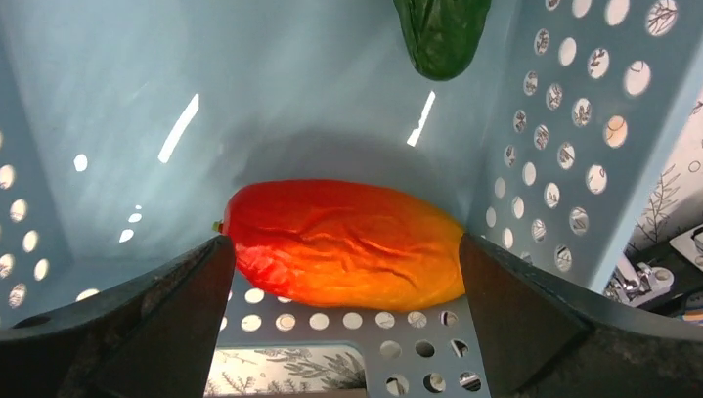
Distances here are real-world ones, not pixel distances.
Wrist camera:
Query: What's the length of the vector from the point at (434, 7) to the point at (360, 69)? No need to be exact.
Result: Just about 47 mm.
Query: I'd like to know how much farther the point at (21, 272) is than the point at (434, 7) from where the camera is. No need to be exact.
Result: 35 mm behind.
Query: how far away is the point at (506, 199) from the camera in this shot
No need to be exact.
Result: Somewhere near 177 mm.
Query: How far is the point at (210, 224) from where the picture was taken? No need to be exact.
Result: Approximately 203 mm.
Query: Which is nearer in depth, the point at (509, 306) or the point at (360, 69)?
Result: It looks like the point at (509, 306) is nearer.
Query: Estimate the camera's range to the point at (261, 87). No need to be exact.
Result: 171 mm from the camera.
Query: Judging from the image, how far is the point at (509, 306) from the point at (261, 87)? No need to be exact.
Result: That's roughly 124 mm.
